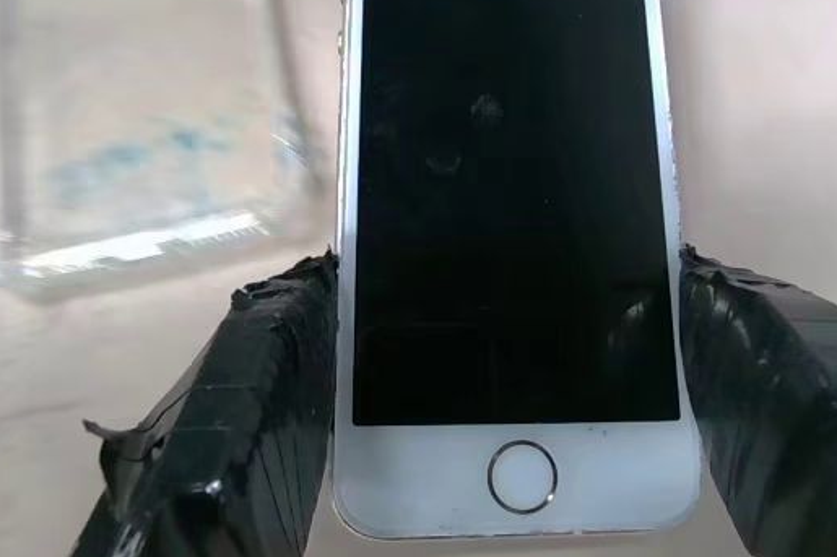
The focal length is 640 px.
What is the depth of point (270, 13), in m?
0.13
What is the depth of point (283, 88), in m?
0.12
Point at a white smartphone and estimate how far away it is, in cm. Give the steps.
Pixel: (511, 390)
Opposite edges: (340, 192), (675, 192)
Size in pixels = 675 - 340 = 335 px
Real size ≈ 5.4 cm
Distance = focal length · real size / size in pixels = 640 · 5.4 / 335 = 10.3 cm
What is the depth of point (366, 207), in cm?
10.0
